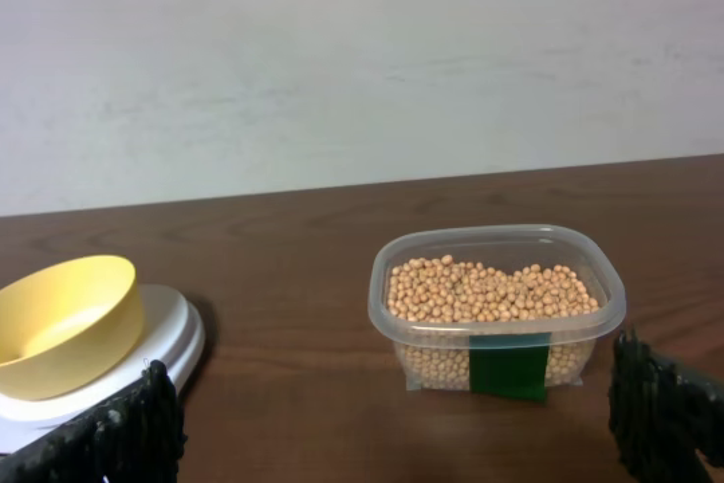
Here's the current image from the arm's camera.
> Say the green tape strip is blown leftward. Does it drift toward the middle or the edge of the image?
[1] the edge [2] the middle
2
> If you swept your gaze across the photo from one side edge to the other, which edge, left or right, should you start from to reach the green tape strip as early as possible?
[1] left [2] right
2
